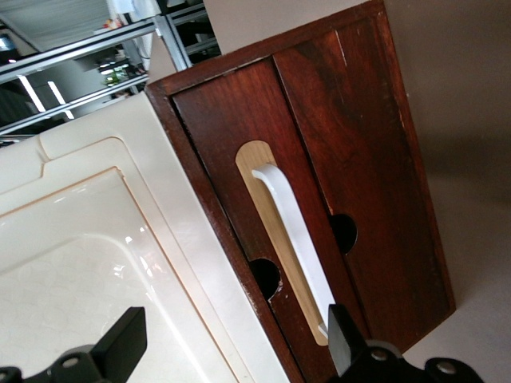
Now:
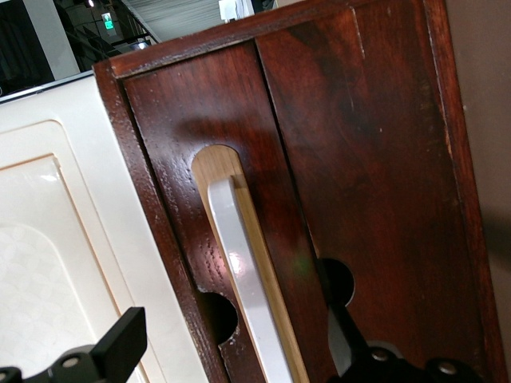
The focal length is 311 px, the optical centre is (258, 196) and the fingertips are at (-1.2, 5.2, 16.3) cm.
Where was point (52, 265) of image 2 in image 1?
[123, 266]
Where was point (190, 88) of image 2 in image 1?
[227, 97]
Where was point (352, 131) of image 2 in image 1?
[344, 119]
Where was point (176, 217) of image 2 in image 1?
[227, 203]
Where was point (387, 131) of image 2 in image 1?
[365, 116]
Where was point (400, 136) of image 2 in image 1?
[373, 118]
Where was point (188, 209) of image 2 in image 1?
[235, 195]
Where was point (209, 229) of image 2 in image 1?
[253, 208]
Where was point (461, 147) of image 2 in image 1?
[408, 122]
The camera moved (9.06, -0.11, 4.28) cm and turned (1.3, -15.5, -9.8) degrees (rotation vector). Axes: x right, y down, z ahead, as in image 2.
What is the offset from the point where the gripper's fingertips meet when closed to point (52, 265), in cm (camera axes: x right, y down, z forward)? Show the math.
Match in image 1: (123, 266)
Lens distortion: small
Corrected for the turn = (123, 266) rotated by (-1.3, 15.5, 9.8) degrees = (204, 252)
Disparity in x = 204 - 52 = 152 px
Pixels from centre = 204 - 258 = -54 px
Depth = (focal length · move right - pixels from centre · move ahead) / disparity = (311 · 9.06 - (-54) · 4.28) / 152 = (2817.66 - (-231.12)) / 152 = 3048.78 / 152 = 20.1 cm
Right of the camera = (x - centre x) · depth / focal length = (52 - 258) · 20.1 / 311 = -13.3 cm
Down from the camera = (y - centre y) · depth / focal length = (265 - 196) · 20.1 / 311 = 4.5 cm
Offset = (right, down, depth) - fingertips = (-13.3, 4.5, 20.1) - (-1.2, 5.2, 16.3) = (-12.1, -0.7, 3.8) cm
Between the fingers? no
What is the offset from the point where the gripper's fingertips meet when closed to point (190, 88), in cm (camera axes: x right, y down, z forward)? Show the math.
Match in image 1: (227, 97)
Lens distortion: small
Corrected for the turn = (227, 97) rotated by (-1.3, 15.5, 9.8) degrees = (328, 107)
Disparity in x = 328 - 190 = 138 px
Pixels from centre = 328 - 258 = 70 px
Depth = (focal length · move right - pixels from centre · move ahead) / disparity = (311 · 9.06 - 70 · 4.28) / 138 = (2817.66 - 299.6) / 138 = 2518.06 / 138 = 18.2 cm
Right of the camera = (x - centre x) · depth / focal length = (190 - 258) · 18.2 / 311 = -4.0 cm
Down from the camera = (y - centre y) · depth / focal length = (88 - 196) · 18.2 / 311 = -6.3 cm
Offset = (right, down, depth) - fingertips = (-4.0, -6.3, 18.2) - (-1.2, 5.2, 16.3) = (-2.8, -11.5, 1.9) cm
Between the fingers? no
